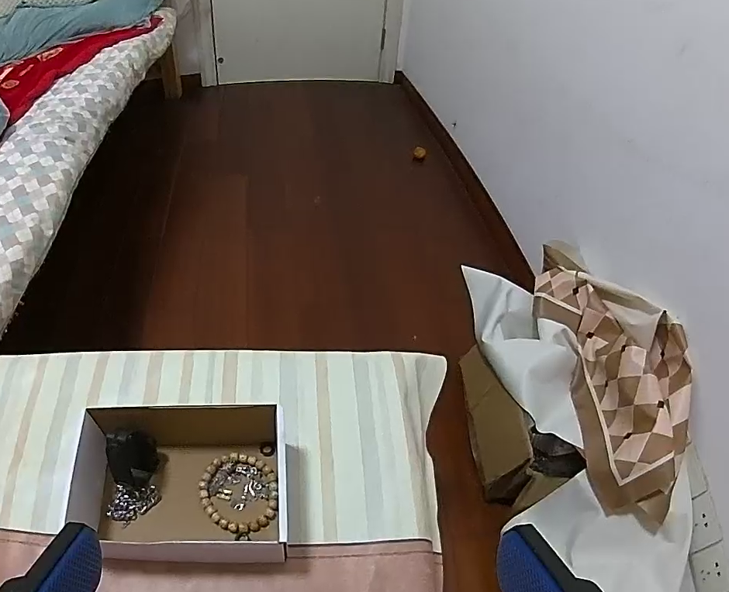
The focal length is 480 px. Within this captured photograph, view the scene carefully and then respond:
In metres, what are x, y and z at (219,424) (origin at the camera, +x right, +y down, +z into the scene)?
(-0.125, 0.110, 0.391)

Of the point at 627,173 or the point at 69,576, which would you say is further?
the point at 627,173

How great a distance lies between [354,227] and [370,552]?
1112mm

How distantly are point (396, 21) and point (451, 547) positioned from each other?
216.7 cm

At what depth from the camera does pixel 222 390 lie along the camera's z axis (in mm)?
461

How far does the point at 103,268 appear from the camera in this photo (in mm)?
1178

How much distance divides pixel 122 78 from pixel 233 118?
0.769 metres

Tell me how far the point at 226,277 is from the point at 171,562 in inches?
36.48

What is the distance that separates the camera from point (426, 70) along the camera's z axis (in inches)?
73.98

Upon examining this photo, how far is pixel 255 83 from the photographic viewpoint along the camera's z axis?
2.144 m

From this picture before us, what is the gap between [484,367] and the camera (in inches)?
35.04

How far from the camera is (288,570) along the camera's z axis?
1.135 ft

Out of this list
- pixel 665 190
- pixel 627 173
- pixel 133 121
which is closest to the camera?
pixel 665 190

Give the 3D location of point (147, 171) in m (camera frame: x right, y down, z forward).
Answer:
(-0.736, -0.468, 1.529)

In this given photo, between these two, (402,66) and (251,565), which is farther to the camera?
(402,66)

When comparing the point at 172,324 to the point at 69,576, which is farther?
the point at 172,324

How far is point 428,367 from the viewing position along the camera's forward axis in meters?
0.551

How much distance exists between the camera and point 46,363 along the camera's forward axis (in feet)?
1.489

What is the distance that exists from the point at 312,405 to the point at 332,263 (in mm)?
837

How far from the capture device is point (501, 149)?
1.354m

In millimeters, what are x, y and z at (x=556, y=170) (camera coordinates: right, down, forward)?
(467, -320, 1075)

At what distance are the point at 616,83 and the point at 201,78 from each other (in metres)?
1.887

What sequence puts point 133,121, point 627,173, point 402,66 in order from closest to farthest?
point 627,173
point 133,121
point 402,66
